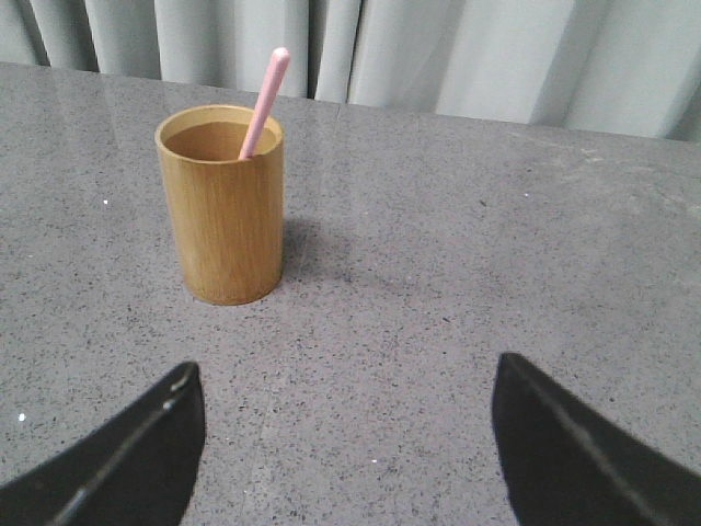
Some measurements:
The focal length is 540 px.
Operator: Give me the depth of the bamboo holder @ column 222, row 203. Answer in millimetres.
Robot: 347 millimetres
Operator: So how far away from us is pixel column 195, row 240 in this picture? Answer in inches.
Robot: 15 inches
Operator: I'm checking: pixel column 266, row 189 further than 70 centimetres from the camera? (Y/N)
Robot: N
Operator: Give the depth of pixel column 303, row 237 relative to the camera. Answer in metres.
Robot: 0.49 metres
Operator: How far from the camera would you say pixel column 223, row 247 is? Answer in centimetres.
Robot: 37 centimetres
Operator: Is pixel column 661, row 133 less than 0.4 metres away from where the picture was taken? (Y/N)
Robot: N
